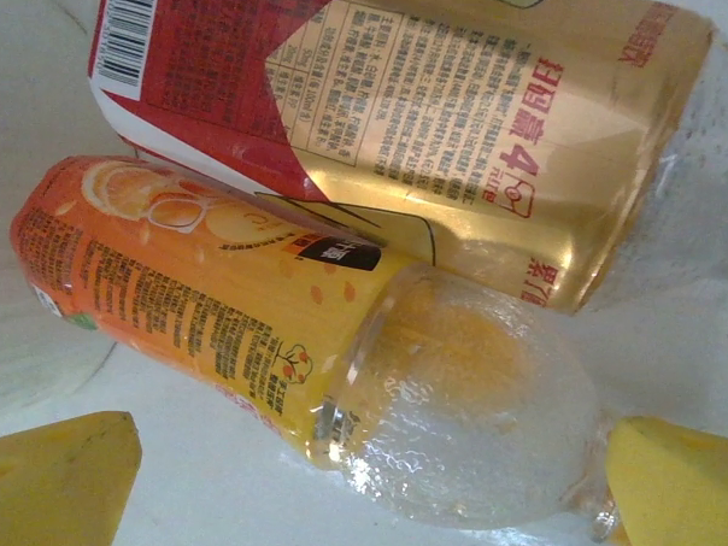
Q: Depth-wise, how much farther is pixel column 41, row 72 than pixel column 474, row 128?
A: Approximately 9.0 centimetres.
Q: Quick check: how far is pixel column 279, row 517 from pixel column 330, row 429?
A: Approximately 10.8 centimetres.
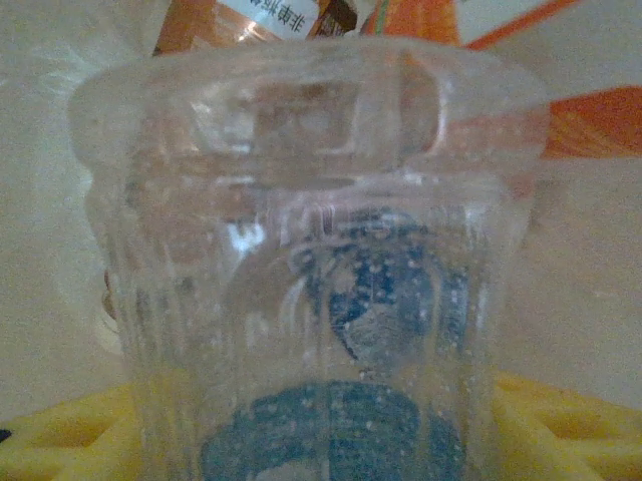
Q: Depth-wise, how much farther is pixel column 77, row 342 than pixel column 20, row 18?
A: Approximately 3.5 centimetres.
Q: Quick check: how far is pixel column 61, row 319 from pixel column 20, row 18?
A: Approximately 13.4 centimetres.
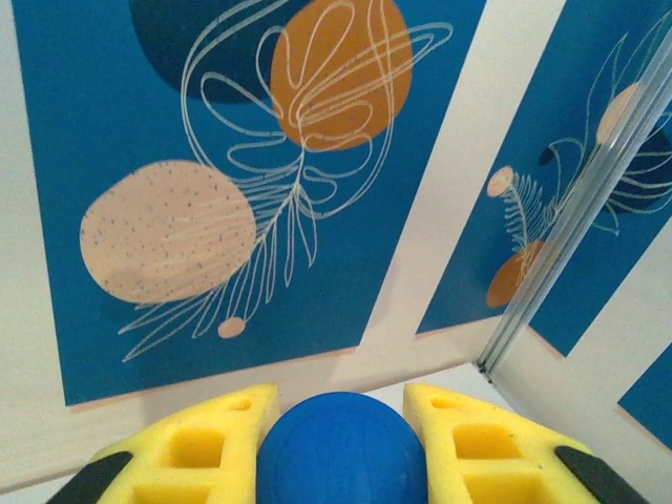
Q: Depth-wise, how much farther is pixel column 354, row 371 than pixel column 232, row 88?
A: Approximately 36.3 centimetres.
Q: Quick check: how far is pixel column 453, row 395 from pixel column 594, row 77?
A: Approximately 68.0 centimetres.
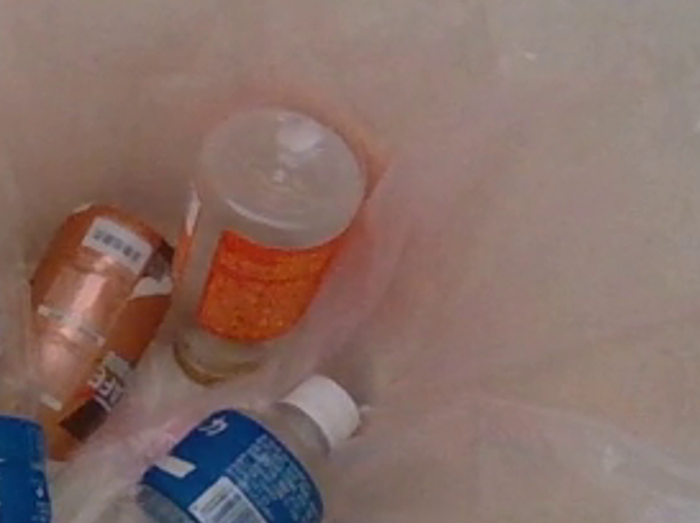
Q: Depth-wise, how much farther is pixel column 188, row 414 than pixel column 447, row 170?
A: Approximately 12.6 centimetres.
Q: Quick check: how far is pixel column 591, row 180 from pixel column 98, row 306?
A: Approximately 22.3 centimetres.
